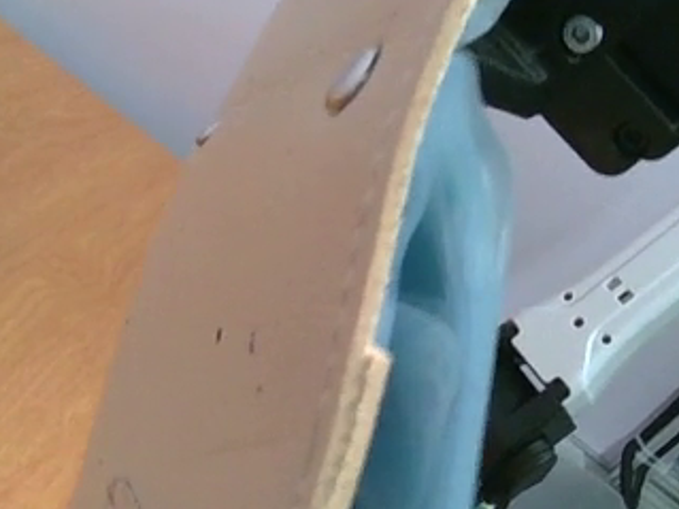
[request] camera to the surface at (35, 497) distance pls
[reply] ~391 mm
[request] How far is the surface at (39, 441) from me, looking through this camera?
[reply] ~420 mm
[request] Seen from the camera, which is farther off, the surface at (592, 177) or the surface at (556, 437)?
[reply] The surface at (592, 177)
